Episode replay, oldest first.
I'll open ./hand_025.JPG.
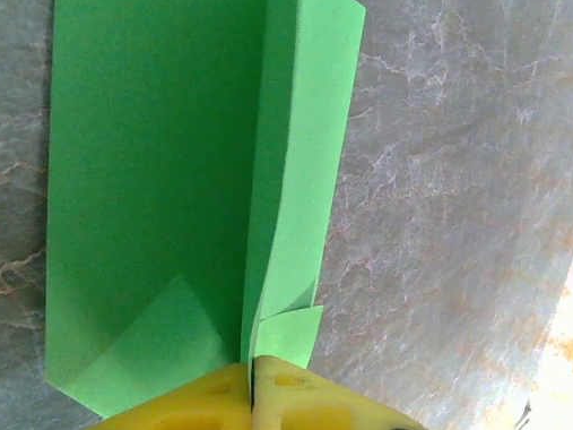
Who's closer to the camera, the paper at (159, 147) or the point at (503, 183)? The nearer one is the paper at (159, 147).
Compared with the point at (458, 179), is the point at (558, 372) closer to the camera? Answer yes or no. no
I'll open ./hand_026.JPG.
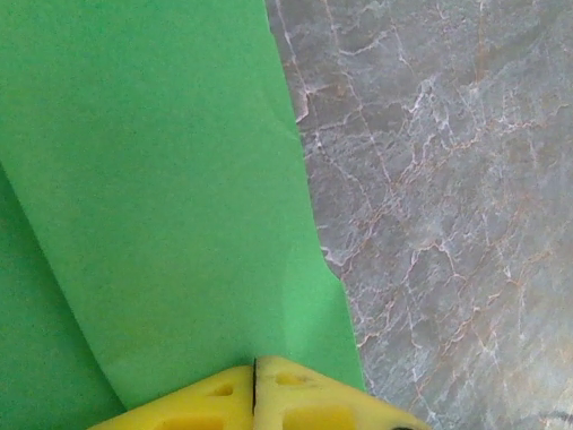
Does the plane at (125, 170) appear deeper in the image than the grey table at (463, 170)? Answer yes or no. no
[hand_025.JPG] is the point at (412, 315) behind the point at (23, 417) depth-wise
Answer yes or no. yes
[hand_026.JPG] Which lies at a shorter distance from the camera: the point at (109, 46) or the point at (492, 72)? That would be the point at (109, 46).
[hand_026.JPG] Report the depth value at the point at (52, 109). Somewhere near 6.0cm.
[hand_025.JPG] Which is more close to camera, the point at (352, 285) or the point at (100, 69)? The nearer one is the point at (100, 69).
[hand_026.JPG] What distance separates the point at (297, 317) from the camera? 9.9cm or so.
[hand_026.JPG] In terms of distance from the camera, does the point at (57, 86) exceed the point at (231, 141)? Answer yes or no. no
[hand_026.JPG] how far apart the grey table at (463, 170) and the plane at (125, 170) approx 11.3cm
